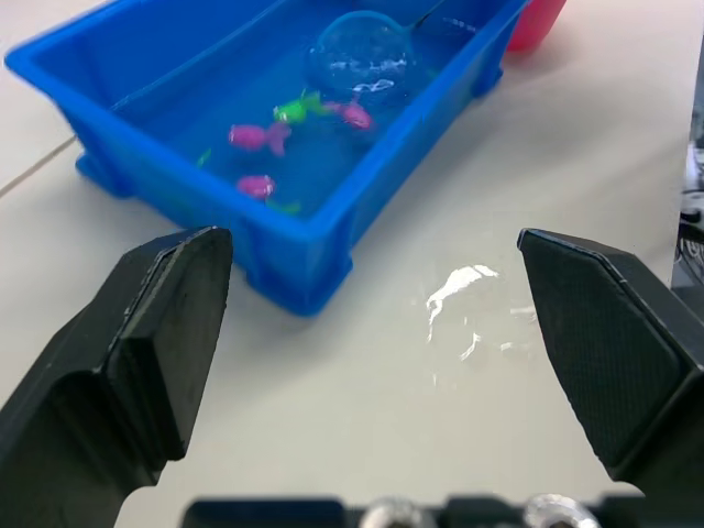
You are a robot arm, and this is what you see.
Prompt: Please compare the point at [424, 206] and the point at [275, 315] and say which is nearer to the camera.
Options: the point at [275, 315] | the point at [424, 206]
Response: the point at [275, 315]

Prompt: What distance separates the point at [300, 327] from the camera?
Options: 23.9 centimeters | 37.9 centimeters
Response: 23.9 centimeters

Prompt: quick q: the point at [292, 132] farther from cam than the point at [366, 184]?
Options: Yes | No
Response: Yes

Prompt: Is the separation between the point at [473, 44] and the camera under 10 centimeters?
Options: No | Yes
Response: No

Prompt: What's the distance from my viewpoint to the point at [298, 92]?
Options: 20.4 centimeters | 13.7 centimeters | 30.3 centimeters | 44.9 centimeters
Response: 30.3 centimeters

